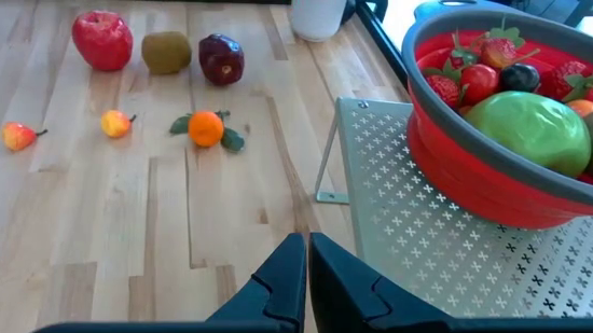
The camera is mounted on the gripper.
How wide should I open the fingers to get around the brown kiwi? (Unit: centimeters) 6.8
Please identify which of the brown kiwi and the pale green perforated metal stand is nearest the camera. pale green perforated metal stand
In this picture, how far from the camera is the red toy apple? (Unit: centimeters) 47.6
